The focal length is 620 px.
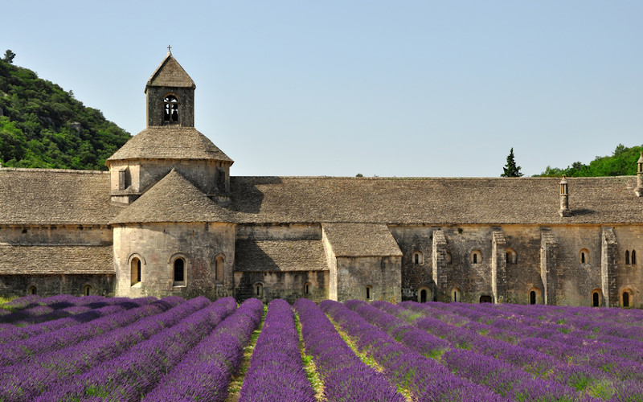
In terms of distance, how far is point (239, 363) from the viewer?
15.1 meters

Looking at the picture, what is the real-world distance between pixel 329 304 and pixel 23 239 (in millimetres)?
18104

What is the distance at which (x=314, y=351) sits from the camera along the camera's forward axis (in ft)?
54.9

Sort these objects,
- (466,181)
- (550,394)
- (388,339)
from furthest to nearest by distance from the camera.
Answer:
1. (466,181)
2. (388,339)
3. (550,394)

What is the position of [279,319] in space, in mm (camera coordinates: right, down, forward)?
(-1542, 4331, 22516)

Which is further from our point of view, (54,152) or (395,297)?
(54,152)

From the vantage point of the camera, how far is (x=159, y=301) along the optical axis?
28.4 metres

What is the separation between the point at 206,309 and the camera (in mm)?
24719

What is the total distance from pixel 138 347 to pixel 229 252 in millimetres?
20755

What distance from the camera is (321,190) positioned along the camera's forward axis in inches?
1610

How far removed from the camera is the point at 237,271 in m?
35.2

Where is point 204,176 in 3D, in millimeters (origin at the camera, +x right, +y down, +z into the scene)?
(-7187, -1507, 37875)

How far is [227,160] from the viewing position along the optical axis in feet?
127

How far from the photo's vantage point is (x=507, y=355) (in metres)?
14.6

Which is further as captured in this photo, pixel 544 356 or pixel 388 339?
pixel 388 339

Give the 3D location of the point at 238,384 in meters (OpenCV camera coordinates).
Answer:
(-1.89, 4.17, 14.01)

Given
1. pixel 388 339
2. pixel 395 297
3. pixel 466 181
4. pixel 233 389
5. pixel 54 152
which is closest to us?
pixel 233 389

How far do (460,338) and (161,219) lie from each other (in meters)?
19.8

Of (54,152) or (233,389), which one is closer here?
(233,389)

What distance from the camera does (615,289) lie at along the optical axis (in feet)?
127

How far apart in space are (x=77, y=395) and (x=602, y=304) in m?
36.7

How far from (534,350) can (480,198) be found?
1051 inches

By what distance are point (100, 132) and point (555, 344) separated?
7222 centimetres
